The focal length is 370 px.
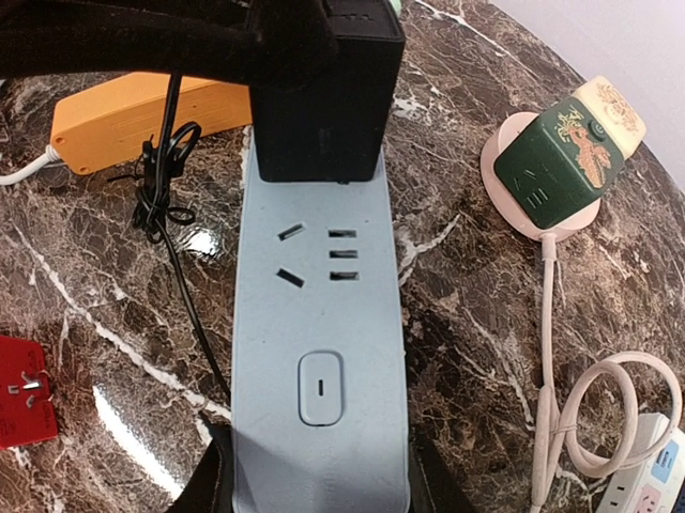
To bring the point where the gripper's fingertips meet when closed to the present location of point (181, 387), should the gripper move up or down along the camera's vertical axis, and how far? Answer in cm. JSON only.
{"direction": "down", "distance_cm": 2.1}

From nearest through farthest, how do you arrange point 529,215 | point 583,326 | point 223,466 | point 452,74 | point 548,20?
1. point 223,466
2. point 529,215
3. point 583,326
4. point 452,74
5. point 548,20

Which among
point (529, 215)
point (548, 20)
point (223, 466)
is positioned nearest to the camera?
point (223, 466)

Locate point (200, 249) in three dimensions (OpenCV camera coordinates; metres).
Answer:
(-0.079, -0.004, 0.210)

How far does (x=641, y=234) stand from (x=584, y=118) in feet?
0.612

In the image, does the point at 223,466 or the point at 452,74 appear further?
the point at 452,74

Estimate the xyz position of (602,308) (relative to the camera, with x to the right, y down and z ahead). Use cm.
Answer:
(21.5, 4.1, 23.6)

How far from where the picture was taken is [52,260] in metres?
0.193

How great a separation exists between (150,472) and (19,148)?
262 millimetres

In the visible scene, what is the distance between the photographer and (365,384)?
8.5 cm

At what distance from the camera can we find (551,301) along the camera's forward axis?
0.218 m

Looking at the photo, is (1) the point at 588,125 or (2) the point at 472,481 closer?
(2) the point at 472,481

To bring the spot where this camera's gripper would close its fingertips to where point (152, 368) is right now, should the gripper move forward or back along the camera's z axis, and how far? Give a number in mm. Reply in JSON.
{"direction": "forward", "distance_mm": 91}

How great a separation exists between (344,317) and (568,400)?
0.637 ft

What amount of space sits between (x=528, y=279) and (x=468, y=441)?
185mm

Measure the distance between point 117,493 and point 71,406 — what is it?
58 millimetres

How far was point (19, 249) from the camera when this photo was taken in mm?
190

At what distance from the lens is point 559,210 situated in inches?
7.27

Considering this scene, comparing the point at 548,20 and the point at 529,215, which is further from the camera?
the point at 548,20

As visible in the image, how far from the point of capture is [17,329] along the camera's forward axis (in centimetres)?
17.5

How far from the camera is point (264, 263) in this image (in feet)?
0.315

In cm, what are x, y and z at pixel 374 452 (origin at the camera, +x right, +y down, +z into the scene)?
(1.0, 4.7, 7.9)

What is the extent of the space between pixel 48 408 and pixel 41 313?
6.1cm

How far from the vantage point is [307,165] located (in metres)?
0.100

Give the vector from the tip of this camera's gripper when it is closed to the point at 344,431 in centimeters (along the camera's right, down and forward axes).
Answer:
(0.2, -1.1, -1.3)

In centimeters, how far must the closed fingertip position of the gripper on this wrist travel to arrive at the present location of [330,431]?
1.7

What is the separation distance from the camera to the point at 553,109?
0.170 m
